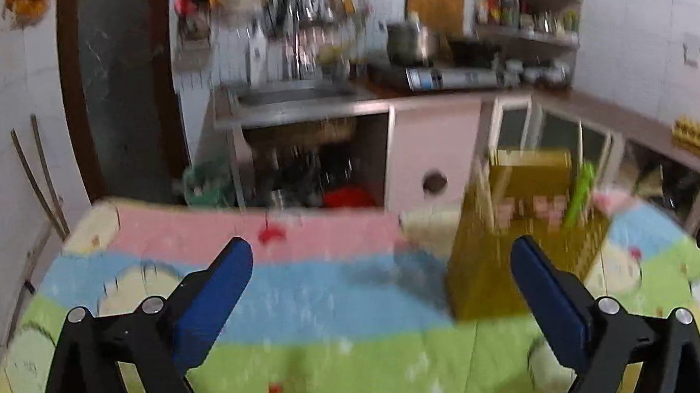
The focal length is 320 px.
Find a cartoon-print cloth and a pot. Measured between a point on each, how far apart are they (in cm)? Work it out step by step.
Cartoon-print cloth: at (341, 373), depth ~ 23.0 cm
Pot: at (412, 45), depth ~ 129.7 cm
Gap in the image plane ~ 68.1 cm
Depth gap = 129.7 - 23.0 = 106.7 cm
Distance = sqrt(gap in the image plane**2 + depth gap**2) = sqrt(68.1**2 + 106.7**2) = 126.6 cm
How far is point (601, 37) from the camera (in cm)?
155.2
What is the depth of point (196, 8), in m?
1.026
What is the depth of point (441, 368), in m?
0.239
